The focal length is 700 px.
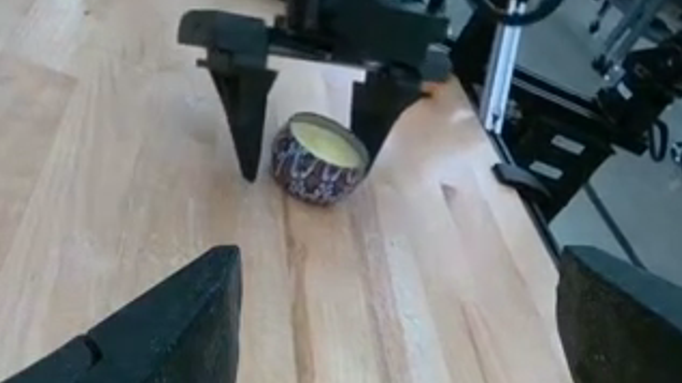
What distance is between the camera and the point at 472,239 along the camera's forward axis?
0.52 meters

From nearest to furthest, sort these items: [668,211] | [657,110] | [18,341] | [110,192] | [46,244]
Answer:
[18,341], [46,244], [110,192], [657,110], [668,211]

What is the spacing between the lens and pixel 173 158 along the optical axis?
1.385ft

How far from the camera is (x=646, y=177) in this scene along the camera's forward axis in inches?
136.98

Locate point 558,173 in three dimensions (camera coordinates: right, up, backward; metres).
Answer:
(0.274, 0.024, -0.885)

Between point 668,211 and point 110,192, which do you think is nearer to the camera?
point 110,192

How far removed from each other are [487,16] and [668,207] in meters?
2.87

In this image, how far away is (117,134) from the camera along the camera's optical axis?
41.4cm

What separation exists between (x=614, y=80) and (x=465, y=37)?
23.0 centimetres

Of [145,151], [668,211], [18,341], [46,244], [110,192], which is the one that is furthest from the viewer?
[668,211]

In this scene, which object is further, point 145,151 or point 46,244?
point 145,151

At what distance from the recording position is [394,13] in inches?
16.09

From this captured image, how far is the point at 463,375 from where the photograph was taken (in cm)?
39.6

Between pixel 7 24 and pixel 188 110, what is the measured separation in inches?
5.11

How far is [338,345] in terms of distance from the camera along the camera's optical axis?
36.8 cm

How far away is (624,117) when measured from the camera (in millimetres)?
860

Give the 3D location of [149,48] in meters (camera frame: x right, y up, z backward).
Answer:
(-0.142, 0.106, -0.508)

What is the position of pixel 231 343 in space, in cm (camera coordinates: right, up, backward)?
(-1.5, -2.1, -9.9)

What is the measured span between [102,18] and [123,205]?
205 mm

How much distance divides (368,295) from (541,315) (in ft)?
0.46

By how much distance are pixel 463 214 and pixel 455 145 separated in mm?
109

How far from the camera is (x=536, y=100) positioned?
821 millimetres

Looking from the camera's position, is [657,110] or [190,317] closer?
[190,317]
